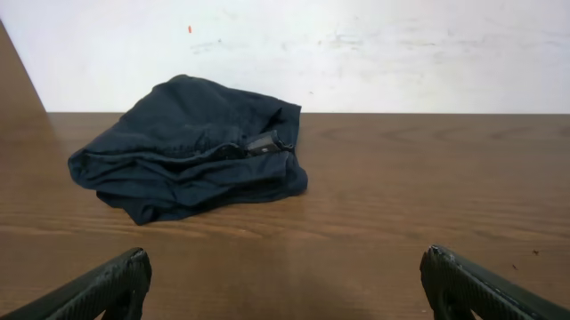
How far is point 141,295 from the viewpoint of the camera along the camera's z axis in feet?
0.301

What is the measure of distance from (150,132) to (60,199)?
0.175m

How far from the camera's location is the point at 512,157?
46.0 centimetres

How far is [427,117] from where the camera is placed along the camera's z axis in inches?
23.26

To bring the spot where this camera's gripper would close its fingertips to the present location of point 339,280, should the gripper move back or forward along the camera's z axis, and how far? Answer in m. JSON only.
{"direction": "forward", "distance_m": 0.182}

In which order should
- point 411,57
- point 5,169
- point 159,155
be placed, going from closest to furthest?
point 159,155 < point 5,169 < point 411,57

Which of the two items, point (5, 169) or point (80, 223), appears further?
point (5, 169)

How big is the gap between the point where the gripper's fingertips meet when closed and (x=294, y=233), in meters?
0.239

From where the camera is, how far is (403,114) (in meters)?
0.609

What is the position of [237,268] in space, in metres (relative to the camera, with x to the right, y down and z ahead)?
(-0.050, 0.109, 0.289)

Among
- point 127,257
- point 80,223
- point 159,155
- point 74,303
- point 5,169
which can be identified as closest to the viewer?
point 74,303

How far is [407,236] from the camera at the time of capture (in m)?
0.322

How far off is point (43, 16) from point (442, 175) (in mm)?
745

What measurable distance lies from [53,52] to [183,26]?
0.272m

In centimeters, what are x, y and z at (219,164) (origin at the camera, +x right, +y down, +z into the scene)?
(-7.5, 0.4, 32.1)

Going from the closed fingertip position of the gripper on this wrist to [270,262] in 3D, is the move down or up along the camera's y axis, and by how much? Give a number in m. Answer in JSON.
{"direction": "down", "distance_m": 0.071}

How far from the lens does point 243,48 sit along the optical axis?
0.548m

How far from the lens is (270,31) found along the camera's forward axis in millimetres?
531

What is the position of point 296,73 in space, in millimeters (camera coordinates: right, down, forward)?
(18, -172, 570)

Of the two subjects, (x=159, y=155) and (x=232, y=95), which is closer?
(x=159, y=155)

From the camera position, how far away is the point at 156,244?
31.5 cm

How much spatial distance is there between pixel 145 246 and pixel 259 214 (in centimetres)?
13.0

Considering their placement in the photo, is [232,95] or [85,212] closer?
[85,212]

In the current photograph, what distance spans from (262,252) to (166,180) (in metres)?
0.133

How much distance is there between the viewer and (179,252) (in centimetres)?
30.6

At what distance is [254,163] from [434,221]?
0.224 metres

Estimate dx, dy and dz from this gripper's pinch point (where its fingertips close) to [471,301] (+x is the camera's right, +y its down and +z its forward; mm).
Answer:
(45, 0, -26)
